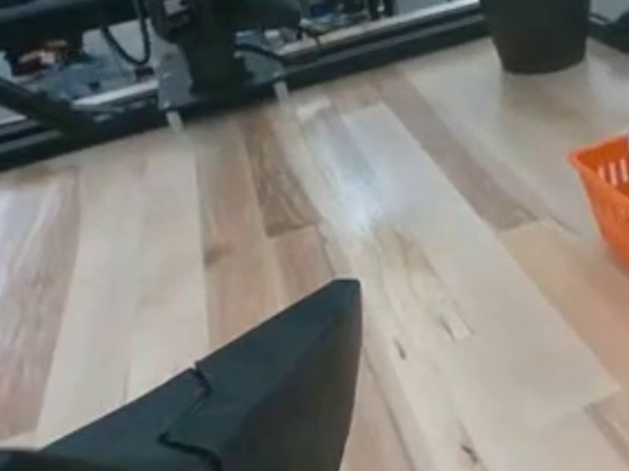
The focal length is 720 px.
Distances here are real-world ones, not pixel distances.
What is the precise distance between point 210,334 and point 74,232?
21.2 centimetres

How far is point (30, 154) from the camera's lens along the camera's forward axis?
29.16 inches

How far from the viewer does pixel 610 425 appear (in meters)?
0.288

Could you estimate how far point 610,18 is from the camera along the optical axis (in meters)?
0.638

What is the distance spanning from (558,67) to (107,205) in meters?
0.399

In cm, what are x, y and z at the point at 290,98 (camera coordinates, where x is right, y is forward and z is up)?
(-2.2, 73.4, 13.7)

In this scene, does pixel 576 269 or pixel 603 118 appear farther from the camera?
pixel 603 118

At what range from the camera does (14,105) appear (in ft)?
2.354

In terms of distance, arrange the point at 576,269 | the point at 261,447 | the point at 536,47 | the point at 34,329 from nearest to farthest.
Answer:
the point at 261,447, the point at 576,269, the point at 34,329, the point at 536,47

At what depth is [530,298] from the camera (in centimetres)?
36.9

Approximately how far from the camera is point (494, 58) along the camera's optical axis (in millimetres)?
691

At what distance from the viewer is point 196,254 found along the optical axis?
0.507m

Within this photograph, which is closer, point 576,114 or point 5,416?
point 5,416

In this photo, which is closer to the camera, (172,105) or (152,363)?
(152,363)

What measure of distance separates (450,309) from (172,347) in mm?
154

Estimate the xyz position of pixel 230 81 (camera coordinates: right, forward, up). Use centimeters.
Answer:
(-8.0, 73.9, 15.4)

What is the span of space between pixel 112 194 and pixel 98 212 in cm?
2.6

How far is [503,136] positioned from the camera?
539mm

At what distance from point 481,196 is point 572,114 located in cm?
13.2

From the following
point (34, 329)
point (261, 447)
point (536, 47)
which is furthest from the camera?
point (536, 47)

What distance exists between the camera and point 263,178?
0.585 metres

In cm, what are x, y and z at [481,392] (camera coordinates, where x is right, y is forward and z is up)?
(7.6, 32.6, -7.1)

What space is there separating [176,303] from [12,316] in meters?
0.113
